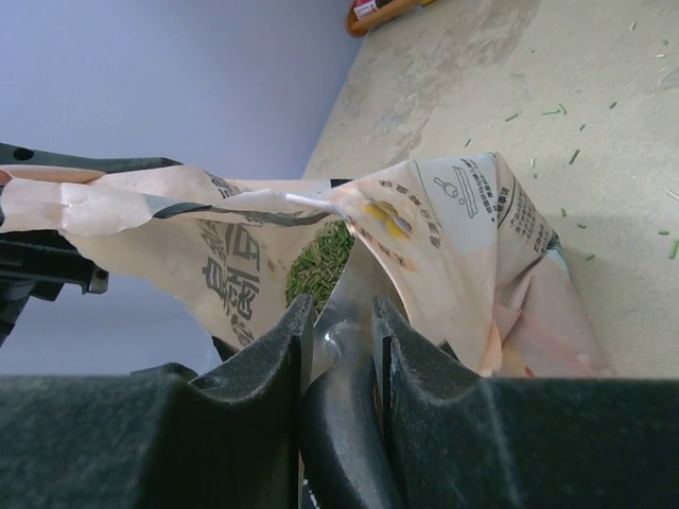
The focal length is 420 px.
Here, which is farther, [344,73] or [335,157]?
[344,73]

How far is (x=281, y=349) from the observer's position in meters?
0.095

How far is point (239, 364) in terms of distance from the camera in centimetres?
8.7

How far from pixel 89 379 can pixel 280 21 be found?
732 millimetres

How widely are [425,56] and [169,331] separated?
591 millimetres

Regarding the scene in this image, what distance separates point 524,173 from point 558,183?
0.105ft

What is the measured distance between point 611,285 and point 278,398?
212mm

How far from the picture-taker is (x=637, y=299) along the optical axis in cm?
20.7

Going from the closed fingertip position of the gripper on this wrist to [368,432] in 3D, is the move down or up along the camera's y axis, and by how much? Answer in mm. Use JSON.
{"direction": "down", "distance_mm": 22}

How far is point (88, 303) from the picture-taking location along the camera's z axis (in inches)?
25.95

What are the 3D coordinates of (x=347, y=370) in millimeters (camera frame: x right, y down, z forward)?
(0, 29, 110)

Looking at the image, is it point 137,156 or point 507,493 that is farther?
point 137,156

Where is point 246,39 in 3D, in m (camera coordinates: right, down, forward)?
(-0.155, -0.342, 0.641)

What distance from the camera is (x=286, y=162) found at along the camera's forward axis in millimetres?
718

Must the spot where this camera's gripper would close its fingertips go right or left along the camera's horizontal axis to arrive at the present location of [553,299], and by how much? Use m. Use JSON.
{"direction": "right", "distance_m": 0.100}

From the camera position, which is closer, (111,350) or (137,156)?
(137,156)

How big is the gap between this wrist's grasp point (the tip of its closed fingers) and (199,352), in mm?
678

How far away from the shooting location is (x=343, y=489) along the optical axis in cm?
8.2

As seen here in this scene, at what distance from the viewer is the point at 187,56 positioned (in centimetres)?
61.7

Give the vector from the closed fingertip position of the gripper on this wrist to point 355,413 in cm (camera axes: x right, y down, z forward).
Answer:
(0.3, 1.9, -5.4)

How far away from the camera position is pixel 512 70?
0.347m

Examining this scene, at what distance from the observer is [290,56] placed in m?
0.672

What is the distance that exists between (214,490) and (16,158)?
243 millimetres

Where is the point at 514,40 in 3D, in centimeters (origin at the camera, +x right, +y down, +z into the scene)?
(14.6, -19.1, 35.8)

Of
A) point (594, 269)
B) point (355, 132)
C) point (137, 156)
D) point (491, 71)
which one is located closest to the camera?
point (594, 269)

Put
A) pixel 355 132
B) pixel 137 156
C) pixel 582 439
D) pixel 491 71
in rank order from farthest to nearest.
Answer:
pixel 137 156 → pixel 355 132 → pixel 491 71 → pixel 582 439

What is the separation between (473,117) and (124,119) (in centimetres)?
50.7
